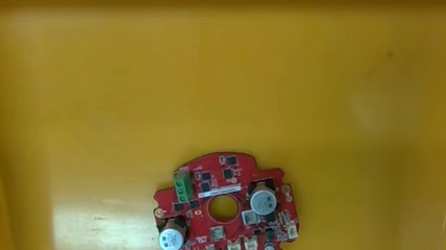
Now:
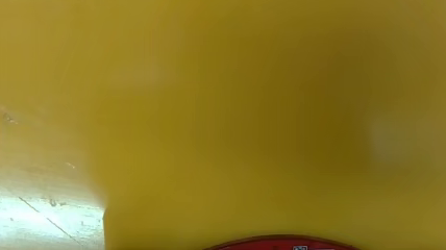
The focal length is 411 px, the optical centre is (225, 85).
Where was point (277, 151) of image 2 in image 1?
[201, 118]
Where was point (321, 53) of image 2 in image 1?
[206, 78]
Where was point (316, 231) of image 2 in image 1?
[227, 149]
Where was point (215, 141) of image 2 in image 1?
[176, 118]
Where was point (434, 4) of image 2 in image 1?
[242, 53]
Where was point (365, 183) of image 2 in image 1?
[240, 125]
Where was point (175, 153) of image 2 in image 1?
[162, 126]
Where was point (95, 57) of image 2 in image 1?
[126, 95]
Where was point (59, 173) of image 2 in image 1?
[121, 141]
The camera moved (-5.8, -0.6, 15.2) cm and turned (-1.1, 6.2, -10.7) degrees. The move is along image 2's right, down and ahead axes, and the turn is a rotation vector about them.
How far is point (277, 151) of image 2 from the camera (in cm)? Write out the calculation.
Match in image 1: (201, 118)
Lens distortion: small
Without the rotation = (201, 118) rotated by (1.1, -6.2, 10.7) degrees = (151, 101)
Shift in x = 151 − 277 = -126 px
Pixels from centre = 151 − 225 = -74 px
Depth = (focal length × move right − pixels from centre × move ahead) / shift = (411 × (-5.8) − (-74) × 15.2) / (-126) = (-2383.8 − (-1124.8)) / (-126) = -1259 / (-126) = 10.0 cm
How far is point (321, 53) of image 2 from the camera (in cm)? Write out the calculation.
Match in image 1: (206, 78)
Lens distortion: small
Without the rotation = (206, 78) rotated by (1.1, -6.2, 10.7) degrees = (164, 62)
Shift in x = 164 − 321 = -157 px
Pixels from centre = 164 − 225 = -61 px
Depth = (focal length × move right − pixels from centre × move ahead) / shift = (411 × (-5.8) − (-61) × 15.2) / (-157) = (-2383.8 − (-927.2)) / (-157) = -1456.6 / (-157) = 9.3 cm
